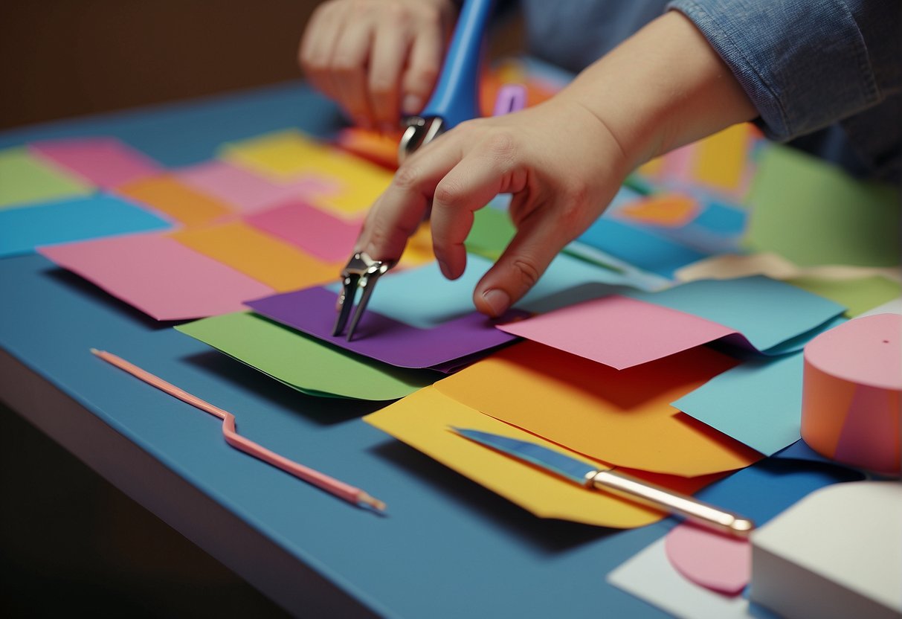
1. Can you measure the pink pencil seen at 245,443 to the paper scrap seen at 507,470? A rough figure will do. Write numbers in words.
Three inches.
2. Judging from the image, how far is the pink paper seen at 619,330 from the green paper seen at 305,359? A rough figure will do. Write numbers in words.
Four inches.
